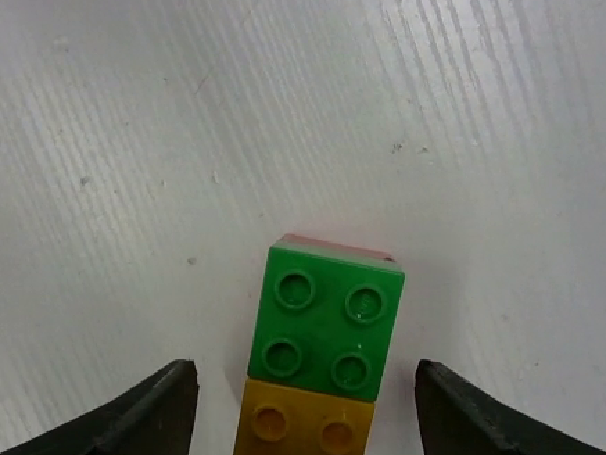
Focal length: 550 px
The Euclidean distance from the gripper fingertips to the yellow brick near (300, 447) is 23 mm.
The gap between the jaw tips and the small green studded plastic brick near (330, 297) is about 31 mm.
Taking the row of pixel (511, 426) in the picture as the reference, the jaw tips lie above it.
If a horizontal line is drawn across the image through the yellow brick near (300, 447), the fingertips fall above it.
